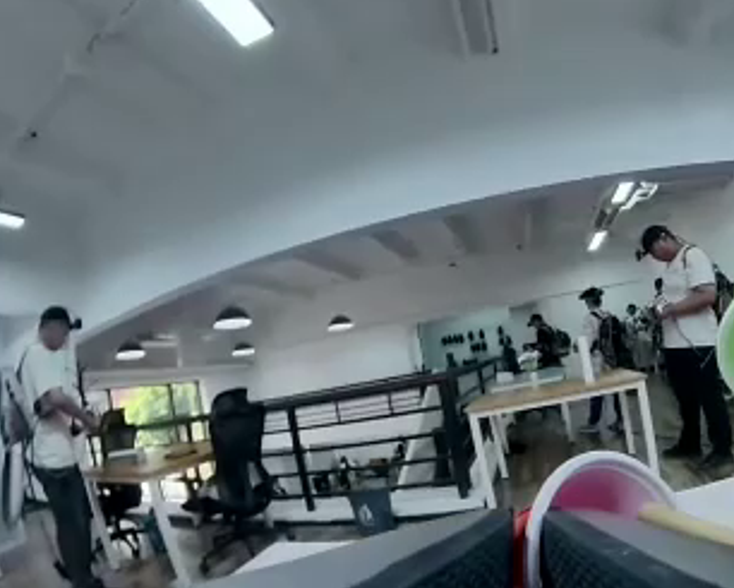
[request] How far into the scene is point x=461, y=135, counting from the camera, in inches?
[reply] 109.7 in
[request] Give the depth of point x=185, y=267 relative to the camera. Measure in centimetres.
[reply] 372.9 cm
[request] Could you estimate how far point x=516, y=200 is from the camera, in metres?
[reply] 2.694 m
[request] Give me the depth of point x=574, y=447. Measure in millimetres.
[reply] 2765 mm
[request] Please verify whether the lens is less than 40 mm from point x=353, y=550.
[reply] no
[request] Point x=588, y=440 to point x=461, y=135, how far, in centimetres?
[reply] 300.2 cm
